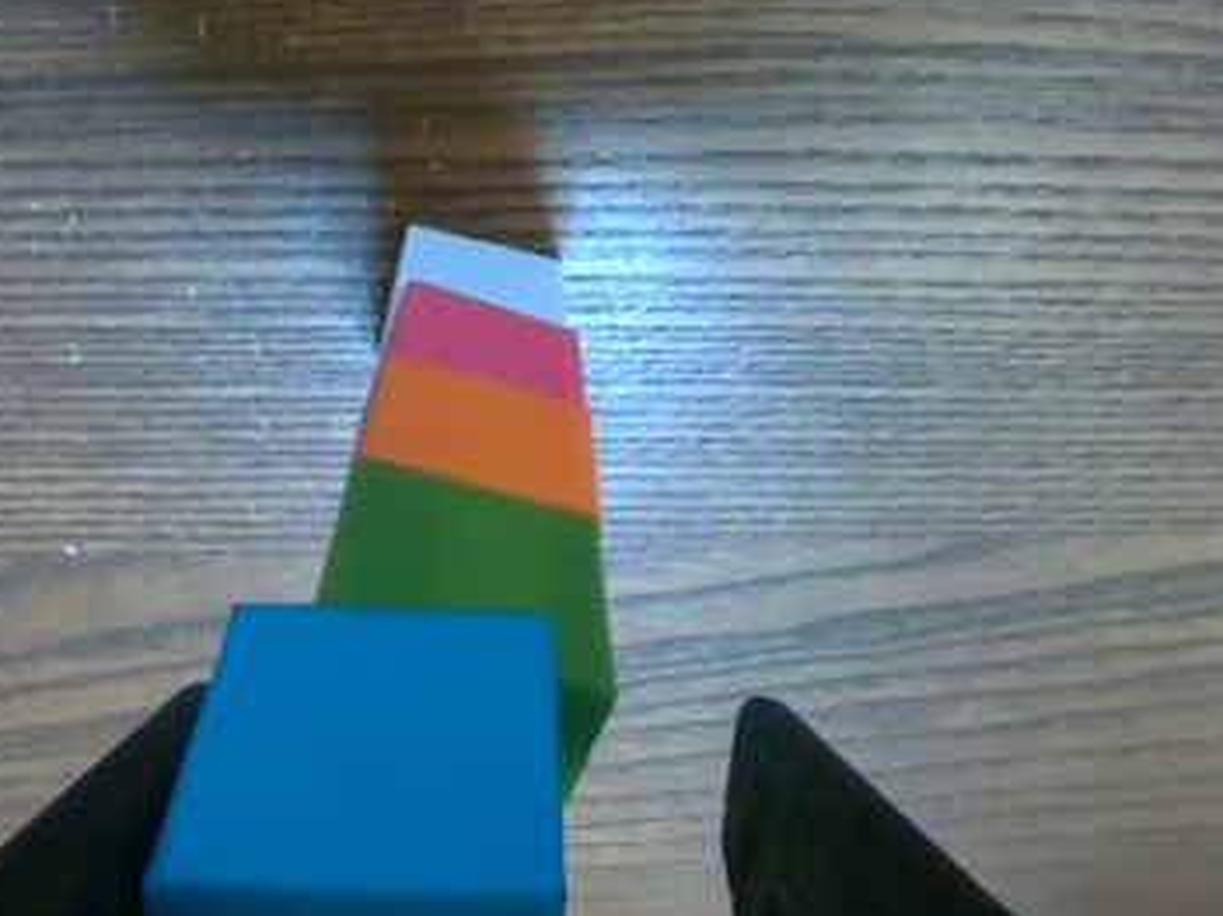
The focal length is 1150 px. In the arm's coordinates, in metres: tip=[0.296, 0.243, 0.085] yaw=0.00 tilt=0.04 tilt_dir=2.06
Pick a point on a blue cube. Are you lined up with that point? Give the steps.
Blue cube: pixel (365, 809)
Going straight down, the gripper lands at: (498, 308)
Error right in the picture ≈ -0.007 m
Error up in the picture ≈ 0.012 m (measured in the arm's xy plane; from this camera angle, the point appears below the landing spot)
Picture right, in the arm's axes = (cos(yaw), sin(yaw)) = (cos(0.00), sin(0.00)) = (1.000, 0.000)
Picture up, in the arm's axes = (-sin(yaw), cos(yaw)) = (0.000, 1.000)
Move = error right · picture right + error up · picture up = -0.007 · (1.000, 0.000) + 0.012 · (0.000, 1.000) = (-0.007, 0.012) m
Goal = tip + move = (0.296, 0.243) + (-0.007, 0.012) = (0.289, 0.255) m
Length of the move = √((-0.007)² + 0.012²) = 0.014 m
Lined up (within 0.02 m)? 0.014 < 0.02, so yes
